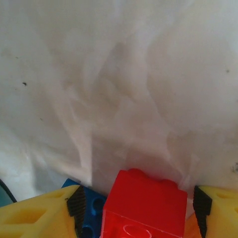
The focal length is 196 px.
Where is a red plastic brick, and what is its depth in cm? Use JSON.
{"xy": [144, 203], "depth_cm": 7.5}
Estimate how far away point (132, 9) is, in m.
0.05
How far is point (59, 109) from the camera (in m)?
0.08
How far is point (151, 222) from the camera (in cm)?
7.1
